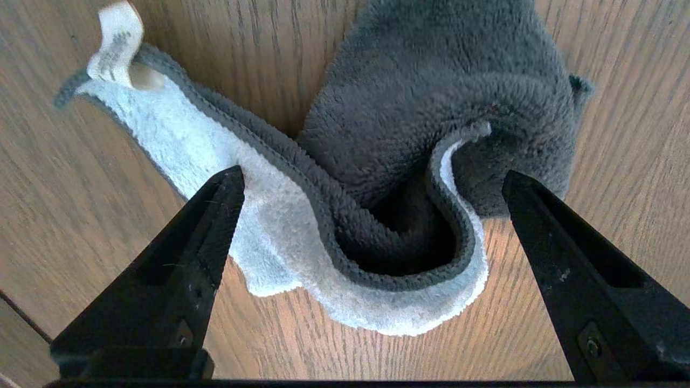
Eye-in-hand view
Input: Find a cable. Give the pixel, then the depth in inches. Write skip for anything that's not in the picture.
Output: skip
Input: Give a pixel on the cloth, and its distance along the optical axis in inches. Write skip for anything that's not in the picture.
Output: (378, 135), 4.7 inches
